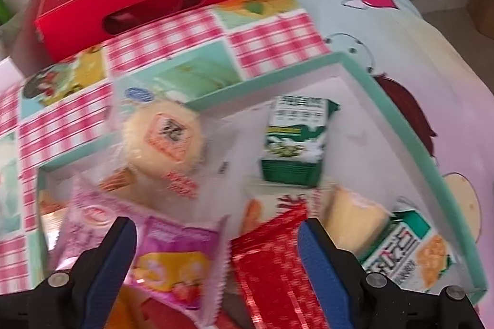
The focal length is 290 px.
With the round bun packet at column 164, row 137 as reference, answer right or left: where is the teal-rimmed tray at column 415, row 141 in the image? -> right
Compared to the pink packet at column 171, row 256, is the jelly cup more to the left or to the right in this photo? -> right
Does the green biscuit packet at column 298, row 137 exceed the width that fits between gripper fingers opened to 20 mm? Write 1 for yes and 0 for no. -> 1
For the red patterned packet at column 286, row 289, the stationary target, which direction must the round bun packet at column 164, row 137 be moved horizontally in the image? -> right
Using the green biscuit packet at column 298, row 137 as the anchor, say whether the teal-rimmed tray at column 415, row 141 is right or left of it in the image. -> right
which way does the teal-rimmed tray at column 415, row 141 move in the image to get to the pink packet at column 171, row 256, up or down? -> down
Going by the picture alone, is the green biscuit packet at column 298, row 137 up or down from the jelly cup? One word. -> up
